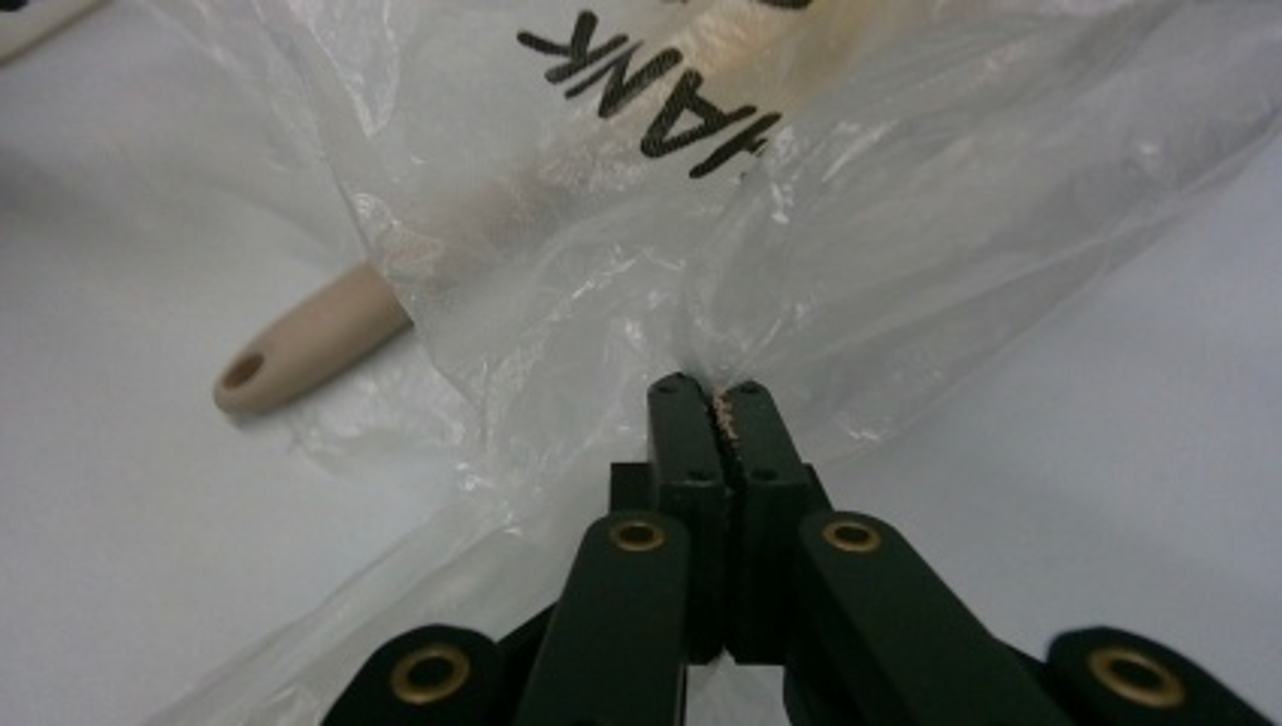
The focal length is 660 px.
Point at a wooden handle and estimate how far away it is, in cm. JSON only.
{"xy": [306, 355], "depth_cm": 17.9}
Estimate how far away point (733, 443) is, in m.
0.085
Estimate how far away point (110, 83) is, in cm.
26.3
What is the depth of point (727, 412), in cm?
9.2
